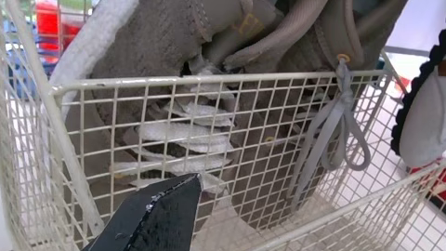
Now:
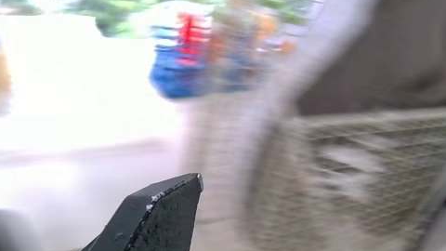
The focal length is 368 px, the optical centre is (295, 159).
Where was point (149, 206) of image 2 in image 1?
on the gripper
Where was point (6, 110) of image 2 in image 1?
out of view
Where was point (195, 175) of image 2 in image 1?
on the gripper
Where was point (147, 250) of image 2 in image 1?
on the gripper
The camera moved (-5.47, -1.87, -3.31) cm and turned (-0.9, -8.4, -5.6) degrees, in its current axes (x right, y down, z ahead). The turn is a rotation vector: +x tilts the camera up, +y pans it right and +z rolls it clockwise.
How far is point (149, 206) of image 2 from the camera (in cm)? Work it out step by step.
In image 1: it moves with the camera, so can't triangulate
Depth ≈ 7.1 cm
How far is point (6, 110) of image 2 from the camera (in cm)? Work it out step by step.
In image 1: out of view, so can't triangulate
Depth ≈ 34.5 cm
